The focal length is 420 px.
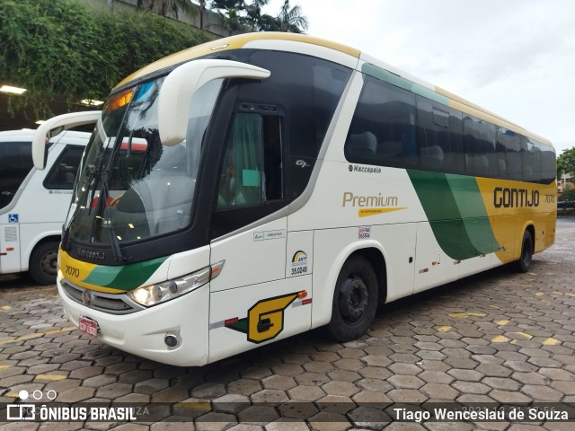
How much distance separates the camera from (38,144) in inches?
181

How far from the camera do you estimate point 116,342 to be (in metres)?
3.39

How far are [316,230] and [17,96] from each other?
10.7m

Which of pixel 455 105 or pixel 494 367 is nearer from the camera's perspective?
pixel 494 367

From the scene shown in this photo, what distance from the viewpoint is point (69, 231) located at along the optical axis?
4.05 meters

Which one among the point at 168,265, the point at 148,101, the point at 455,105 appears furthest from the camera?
the point at 455,105

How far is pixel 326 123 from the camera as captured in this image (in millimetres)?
4398

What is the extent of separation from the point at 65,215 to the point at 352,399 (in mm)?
6773

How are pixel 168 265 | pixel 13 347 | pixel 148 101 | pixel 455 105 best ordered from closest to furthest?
pixel 168 265 → pixel 148 101 → pixel 13 347 → pixel 455 105

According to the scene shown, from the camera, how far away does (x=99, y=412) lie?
10.6 ft

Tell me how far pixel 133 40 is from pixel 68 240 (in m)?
10.1

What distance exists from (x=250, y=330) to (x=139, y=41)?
11600 mm

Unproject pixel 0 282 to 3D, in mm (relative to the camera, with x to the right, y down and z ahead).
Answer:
(-5885, 1372, 8562)

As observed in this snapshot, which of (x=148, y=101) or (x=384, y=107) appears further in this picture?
(x=384, y=107)

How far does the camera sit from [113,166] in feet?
11.9

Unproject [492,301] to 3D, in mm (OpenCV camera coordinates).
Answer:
(3374, 1410, 6863)

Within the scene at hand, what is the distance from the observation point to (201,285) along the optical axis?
10.6ft

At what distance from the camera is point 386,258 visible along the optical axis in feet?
17.0

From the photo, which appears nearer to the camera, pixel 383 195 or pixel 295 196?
pixel 295 196

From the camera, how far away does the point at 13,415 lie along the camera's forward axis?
127 inches

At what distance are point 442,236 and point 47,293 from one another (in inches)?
266

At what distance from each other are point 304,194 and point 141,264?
166cm

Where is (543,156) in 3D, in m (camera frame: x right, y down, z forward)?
(6.58, -1.52, 10.76)
